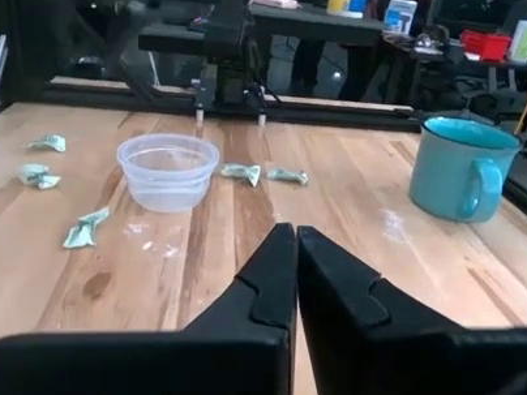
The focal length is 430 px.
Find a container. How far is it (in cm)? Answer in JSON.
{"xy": [167, 160], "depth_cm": 50.6}
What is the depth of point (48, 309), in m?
0.304
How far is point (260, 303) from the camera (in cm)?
6.5
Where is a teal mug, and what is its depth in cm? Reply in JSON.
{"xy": [468, 151], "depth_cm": 44.8}
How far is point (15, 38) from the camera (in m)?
0.665
